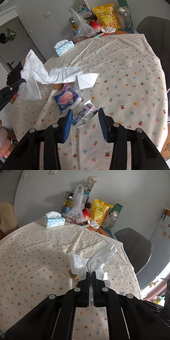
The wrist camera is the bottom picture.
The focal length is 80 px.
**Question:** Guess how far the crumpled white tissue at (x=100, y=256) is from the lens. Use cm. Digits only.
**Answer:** 13.2

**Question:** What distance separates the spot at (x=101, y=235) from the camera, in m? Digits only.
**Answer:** 0.607

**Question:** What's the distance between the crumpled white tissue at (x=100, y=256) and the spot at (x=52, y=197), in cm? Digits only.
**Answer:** 120.6

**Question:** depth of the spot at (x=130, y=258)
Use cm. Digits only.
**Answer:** 75.0

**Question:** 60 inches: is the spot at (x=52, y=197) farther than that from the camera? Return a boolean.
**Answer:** False

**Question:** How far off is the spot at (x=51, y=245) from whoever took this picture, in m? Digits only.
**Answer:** 0.319

